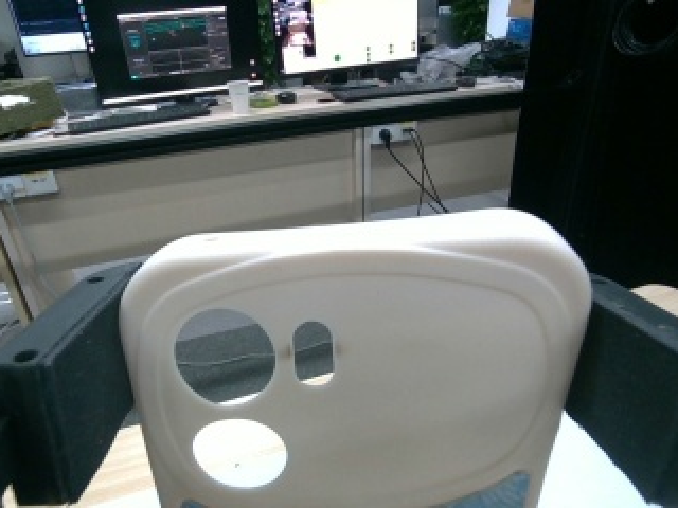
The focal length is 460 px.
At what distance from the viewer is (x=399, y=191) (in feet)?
5.842

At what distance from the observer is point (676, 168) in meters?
1.167

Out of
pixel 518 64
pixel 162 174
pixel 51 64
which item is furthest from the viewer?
pixel 51 64

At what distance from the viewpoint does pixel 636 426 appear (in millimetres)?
76

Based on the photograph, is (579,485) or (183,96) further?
(183,96)

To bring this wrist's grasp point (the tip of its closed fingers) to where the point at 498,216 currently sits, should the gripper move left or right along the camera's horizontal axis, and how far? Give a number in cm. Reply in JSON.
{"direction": "right", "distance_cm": 2.8}

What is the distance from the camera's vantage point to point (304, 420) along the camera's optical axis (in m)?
0.084

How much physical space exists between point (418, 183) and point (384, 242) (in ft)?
5.279

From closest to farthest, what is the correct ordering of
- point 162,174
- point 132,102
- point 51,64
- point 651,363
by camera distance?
point 651,363 < point 162,174 < point 132,102 < point 51,64

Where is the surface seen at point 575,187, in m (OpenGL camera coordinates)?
(0.666, 0.189, -1.360)

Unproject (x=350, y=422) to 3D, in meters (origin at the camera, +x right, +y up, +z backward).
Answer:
(0.002, -0.031, -0.085)

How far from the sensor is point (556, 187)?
55.56 inches

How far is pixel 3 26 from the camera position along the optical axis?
381.1cm

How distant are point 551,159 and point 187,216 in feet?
3.753

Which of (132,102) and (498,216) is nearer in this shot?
(498,216)

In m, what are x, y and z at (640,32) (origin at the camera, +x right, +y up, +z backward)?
(0.713, 0.526, -1.149)

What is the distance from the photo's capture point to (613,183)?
52.54 inches

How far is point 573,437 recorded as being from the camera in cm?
39.9

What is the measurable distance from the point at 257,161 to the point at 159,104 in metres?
0.486

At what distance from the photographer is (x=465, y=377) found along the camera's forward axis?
0.084 metres

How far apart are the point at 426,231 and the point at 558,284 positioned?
0.077 feet

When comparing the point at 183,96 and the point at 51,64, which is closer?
the point at 183,96

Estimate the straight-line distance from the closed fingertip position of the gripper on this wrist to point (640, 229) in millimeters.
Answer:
1432

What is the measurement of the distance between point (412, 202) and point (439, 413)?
177.0 cm

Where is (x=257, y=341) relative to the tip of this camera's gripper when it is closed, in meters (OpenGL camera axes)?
(-0.297, -0.311, -1.531)

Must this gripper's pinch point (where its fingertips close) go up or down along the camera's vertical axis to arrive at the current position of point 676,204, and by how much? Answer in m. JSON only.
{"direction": "up", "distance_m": 0.129}

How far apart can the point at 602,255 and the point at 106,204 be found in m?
1.528
